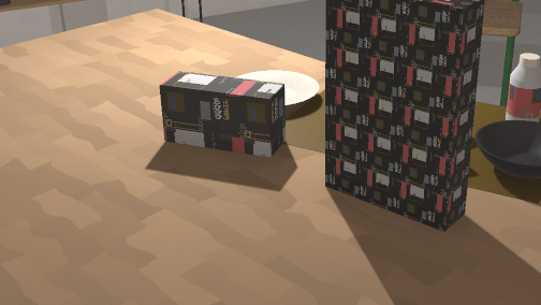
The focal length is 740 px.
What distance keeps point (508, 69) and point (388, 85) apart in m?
2.013

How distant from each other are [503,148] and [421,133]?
10.28 inches

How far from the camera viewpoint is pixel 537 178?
3.309ft

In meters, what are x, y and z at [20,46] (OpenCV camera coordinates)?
(-0.520, -0.221, 1.569)

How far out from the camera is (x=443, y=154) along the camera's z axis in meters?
0.858

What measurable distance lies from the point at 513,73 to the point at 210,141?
481mm

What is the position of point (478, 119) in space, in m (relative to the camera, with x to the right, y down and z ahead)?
(0.335, -0.053, 1.185)

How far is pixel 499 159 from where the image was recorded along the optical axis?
0.980 meters

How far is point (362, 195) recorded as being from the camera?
96.9 centimetres

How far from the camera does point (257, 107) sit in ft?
3.472

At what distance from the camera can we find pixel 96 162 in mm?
1091

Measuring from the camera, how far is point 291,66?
1.427 meters

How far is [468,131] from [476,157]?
210 millimetres

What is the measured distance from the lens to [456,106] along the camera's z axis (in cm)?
82.8

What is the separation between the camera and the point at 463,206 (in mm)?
923

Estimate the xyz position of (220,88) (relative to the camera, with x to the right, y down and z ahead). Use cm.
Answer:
(-7.2, -9.3, 108.4)
